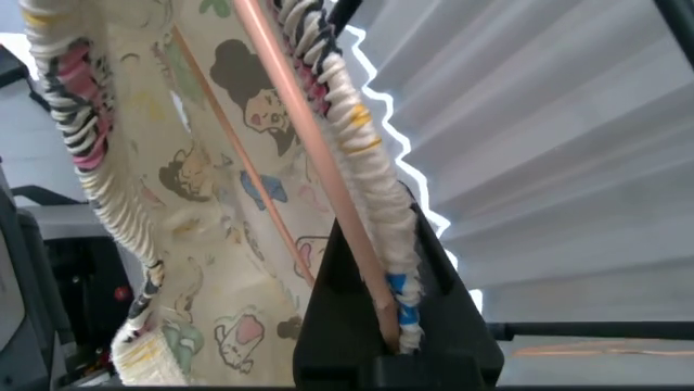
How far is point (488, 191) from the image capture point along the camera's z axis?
1.185 m

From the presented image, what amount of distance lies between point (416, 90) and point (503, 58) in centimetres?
36.2

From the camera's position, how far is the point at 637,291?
0.868m

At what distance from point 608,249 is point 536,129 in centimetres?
37.3

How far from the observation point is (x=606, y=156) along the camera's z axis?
86.0cm

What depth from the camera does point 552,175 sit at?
98.7 centimetres

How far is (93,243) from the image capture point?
767 millimetres

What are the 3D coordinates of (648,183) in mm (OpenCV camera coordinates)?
(717, -30, 799)

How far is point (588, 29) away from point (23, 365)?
1.156 metres

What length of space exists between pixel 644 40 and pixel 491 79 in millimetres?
385

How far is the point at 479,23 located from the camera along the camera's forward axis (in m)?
1.052

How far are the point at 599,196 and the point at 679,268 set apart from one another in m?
0.227

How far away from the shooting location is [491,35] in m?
1.033

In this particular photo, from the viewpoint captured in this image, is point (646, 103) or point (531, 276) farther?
point (531, 276)

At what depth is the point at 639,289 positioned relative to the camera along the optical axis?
0.863 m

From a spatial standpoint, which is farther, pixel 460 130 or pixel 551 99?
pixel 460 130

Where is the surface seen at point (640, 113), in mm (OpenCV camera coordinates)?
(683, -189, 784)

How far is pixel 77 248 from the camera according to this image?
754 millimetres

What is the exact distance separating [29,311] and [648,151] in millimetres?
1111

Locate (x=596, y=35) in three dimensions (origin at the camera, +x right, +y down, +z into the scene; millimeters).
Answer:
(607, -384, 815)

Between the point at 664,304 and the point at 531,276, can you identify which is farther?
the point at 531,276
